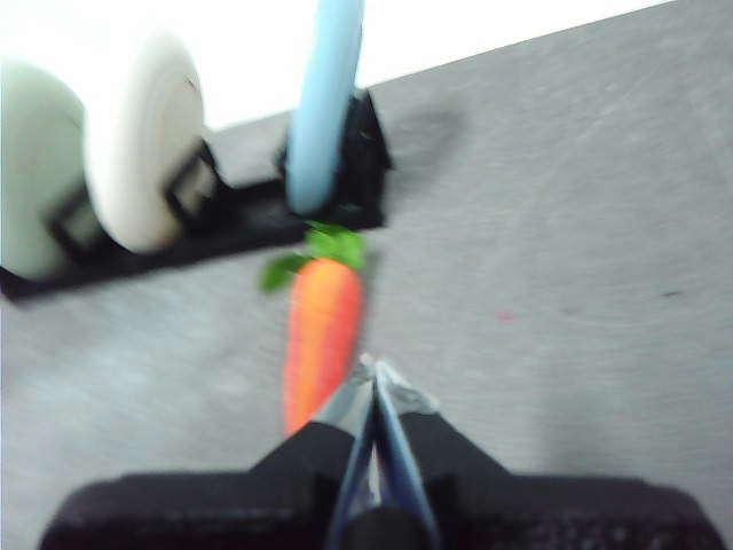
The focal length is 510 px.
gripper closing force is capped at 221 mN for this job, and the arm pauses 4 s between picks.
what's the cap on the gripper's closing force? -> 221 mN
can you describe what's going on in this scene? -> a gripper is reaching over a grey surface towards an orange toy-like carrot with a green top. just beyond it is a black rack holding pale green, white and blue dishes. the picture is a bit blurry and the background at the top is bright white.
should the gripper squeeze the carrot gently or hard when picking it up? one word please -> gently
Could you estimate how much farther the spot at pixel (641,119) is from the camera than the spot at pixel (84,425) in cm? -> Approximately 8.1 centimetres
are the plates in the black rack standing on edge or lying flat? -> standing on edge
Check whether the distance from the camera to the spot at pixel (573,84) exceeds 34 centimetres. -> Yes
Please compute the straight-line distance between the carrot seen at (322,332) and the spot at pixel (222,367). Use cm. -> Approximately 9.2 centimetres
